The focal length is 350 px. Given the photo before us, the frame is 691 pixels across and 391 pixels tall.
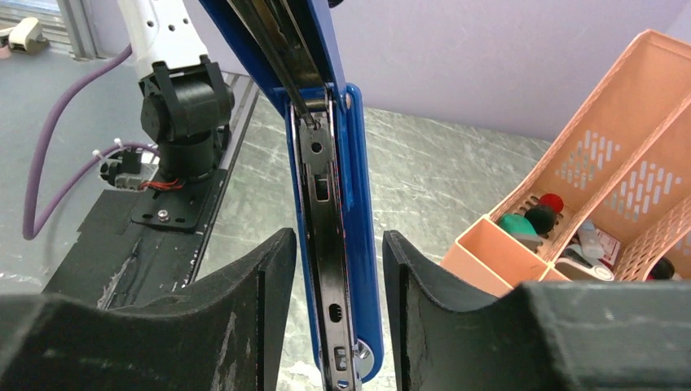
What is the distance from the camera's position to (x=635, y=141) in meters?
0.473

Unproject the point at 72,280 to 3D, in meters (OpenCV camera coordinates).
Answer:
(-0.261, 0.081, 0.326)

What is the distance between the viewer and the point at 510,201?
0.475 metres

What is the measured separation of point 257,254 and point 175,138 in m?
0.314

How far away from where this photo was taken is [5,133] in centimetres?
44.3

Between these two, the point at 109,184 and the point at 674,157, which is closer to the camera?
the point at 109,184

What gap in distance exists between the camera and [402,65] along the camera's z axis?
0.672 m

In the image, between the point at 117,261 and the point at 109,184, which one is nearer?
the point at 117,261

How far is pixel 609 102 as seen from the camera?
47.4 cm

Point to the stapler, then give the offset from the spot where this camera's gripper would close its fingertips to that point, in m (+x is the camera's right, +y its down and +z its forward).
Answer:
(334, 212), offset (-0.001, -0.012, -0.022)

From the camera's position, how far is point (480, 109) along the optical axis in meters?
0.744

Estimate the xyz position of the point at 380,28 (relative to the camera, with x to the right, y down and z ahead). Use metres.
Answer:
(0.051, -0.293, 0.626)

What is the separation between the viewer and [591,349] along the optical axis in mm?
30

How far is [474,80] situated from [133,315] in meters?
0.751

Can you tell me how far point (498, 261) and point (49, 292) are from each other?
446mm

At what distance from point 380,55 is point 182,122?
16.48 inches

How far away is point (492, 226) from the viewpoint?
15.26 inches

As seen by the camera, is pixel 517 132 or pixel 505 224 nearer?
pixel 505 224
